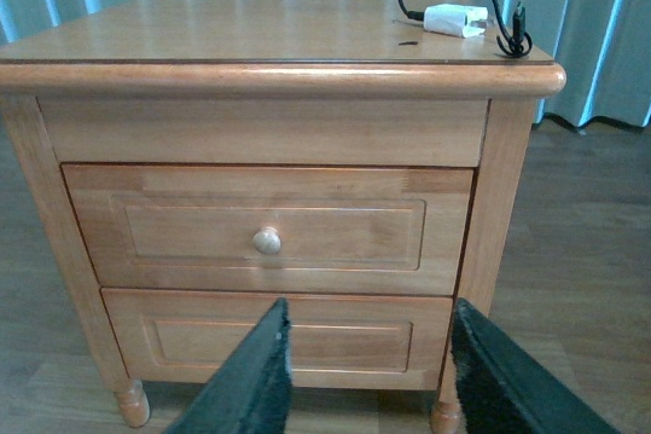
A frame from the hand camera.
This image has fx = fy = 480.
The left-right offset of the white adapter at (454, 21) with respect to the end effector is 11.1 cm right.
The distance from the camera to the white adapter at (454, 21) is 43.5 cm.
